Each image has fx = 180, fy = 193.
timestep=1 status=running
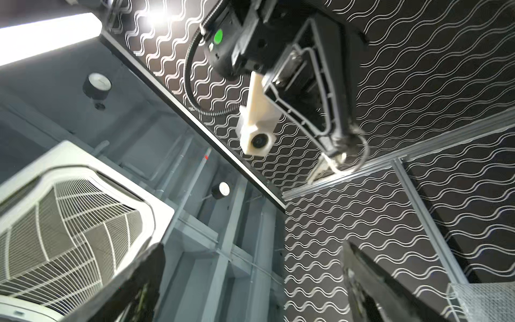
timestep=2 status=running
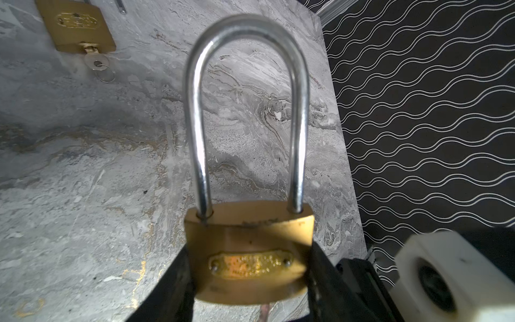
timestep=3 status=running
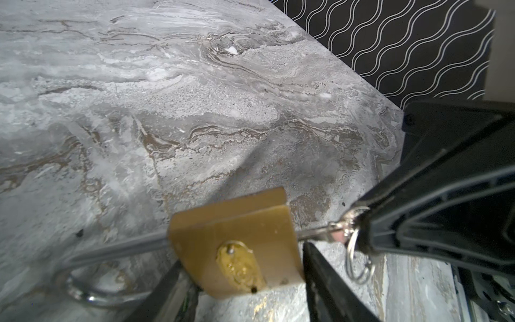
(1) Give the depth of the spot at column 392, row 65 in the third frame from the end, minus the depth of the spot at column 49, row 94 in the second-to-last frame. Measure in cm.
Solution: 37.1 cm
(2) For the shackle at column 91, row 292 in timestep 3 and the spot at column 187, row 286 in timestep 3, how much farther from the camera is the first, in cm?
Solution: 2.1 cm
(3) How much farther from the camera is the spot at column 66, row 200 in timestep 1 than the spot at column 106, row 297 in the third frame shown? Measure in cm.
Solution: 96.1 cm
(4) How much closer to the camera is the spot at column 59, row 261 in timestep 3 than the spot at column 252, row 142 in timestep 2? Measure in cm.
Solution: 21.7 cm
